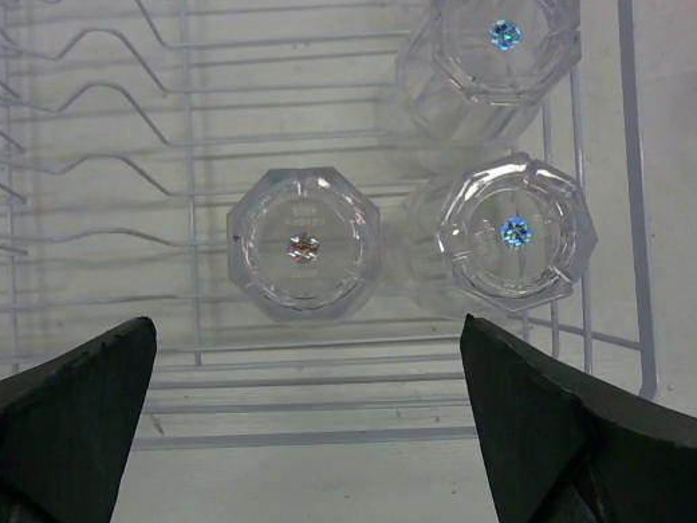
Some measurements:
Q: Does the camera see the spot at 433,315 from a shorter distance than the spot at 2,483? (yes/no)
A: no
Q: Can you measure the spot at 129,91 to the spot at 428,162?
A: 19.3 cm
Q: Please tell me the depth of the spot at 12,2 as seen from the camera.
A: 32.5 cm
Q: Now find how far the spot at 433,315 is from the spot at 228,433.
A: 14.8 cm
Q: From where this photo was taken, how far away is the spot at 129,91?
A: 32.5 cm
Q: Please tell me the depth of the spot at 428,162 as seen from the camera.
A: 32.5 cm
